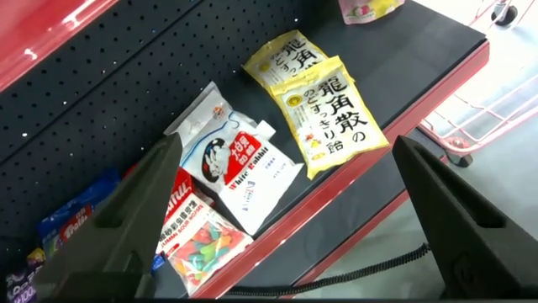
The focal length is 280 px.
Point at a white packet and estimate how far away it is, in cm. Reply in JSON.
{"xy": [230, 158], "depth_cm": 45.3}
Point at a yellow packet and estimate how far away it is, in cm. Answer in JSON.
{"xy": [337, 131], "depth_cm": 43.9}
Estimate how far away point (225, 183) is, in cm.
44.2
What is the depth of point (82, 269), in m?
0.067
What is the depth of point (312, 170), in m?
0.432
